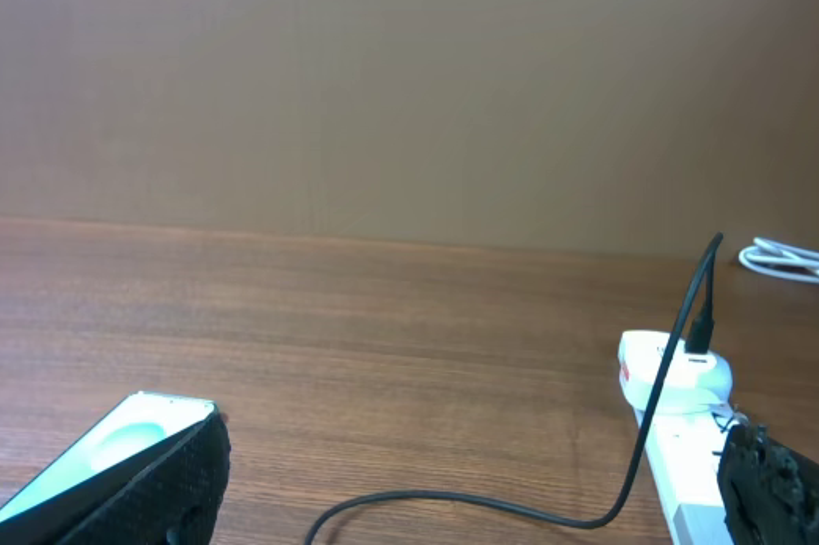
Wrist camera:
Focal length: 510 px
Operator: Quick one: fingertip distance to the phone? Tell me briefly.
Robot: Straight-line range from the fingertips to the phone: 33.3 cm.
